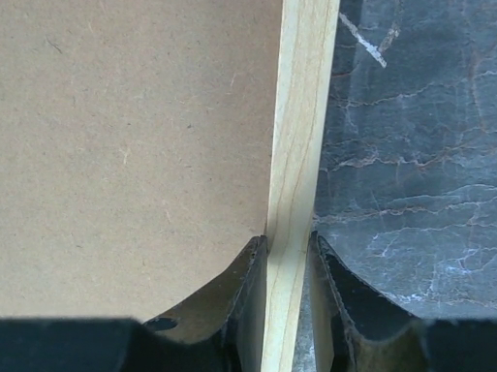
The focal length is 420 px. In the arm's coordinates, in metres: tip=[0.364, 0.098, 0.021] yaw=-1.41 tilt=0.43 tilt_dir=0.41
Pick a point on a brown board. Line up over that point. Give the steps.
Brown board: pixel (78, 78)
Spot straight below the gripper: (288, 242)
Error right in the picture ≈ -0.070 m
Error up in the picture ≈ 0.056 m
Picture right, in the arm's axes = (cos(yaw), sin(yaw)) = (cos(-1.41), sin(-1.41)) = (0.160, -0.987)
Picture up, in the arm's axes = (-sin(yaw), cos(yaw)) = (0.987, 0.160)
Move = error right * picture right + error up * picture up = -0.070 * (0.160, -0.987) + 0.056 * (0.987, 0.160) = (0.044, 0.078) m
Target = tip + move = (0.364, 0.098) + (0.044, 0.078) = (0.408, 0.176) m
Length of the move = sqrt(0.044^2 + 0.078^2) = 0.090 m
Lined up to begin with (within 0.02 m)? 0.090 >= 0.02, so no
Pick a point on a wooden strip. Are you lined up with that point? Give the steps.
Wooden strip: pixel (290, 176)
Spot straight below the gripper: (288, 242)
Error right in the picture ≈ 0.001 m
Error up in the picture ≈ 0.026 m
Picture right, in the arm's axes = (cos(yaw), sin(yaw)) = (cos(-1.41), sin(-1.41)) = (0.160, -0.987)
Picture up, in the arm's axes = (-sin(yaw), cos(yaw)) = (0.987, 0.160)
Move = error right * picture right + error up * picture up = 0.001 * (0.160, -0.987) + 0.026 * (0.987, 0.160) = (0.026, 0.003) m
Target = tip + move = (0.364, 0.098) + (0.026, 0.003) = (0.390, 0.101) m
Length of the move = sqrt(0.026^2 + 0.003^2) = 0.026 m
Lined up (within 0.02 m)? 0.026 >= 0.02, so no
